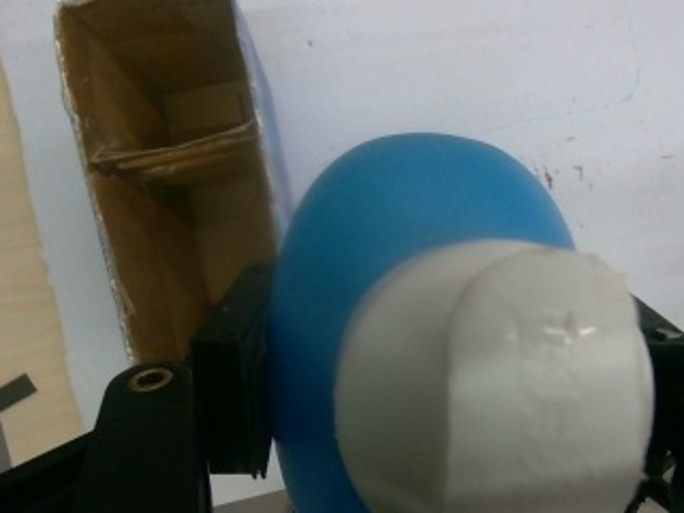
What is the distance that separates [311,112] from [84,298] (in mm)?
275

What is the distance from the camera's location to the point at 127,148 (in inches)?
13.03

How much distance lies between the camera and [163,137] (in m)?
0.417

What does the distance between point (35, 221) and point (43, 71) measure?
0.453ft

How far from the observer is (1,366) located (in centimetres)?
46.3

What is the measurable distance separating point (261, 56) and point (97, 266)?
9.84 inches

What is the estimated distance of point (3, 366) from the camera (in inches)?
18.24

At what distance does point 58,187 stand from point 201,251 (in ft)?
0.480

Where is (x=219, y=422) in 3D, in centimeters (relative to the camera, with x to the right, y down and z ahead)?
(-1.9, 2.6, 7.5)

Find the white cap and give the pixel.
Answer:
(501, 375)

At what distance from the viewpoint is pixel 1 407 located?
464mm

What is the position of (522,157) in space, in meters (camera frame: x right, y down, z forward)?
(0.180, -0.099, 0.450)

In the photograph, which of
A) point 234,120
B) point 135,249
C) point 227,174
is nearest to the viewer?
point 135,249

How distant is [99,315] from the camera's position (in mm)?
450

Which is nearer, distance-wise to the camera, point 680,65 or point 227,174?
point 227,174

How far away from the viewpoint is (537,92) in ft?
1.474

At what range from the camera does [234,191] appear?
437mm

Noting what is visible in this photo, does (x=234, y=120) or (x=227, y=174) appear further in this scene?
(x=234, y=120)
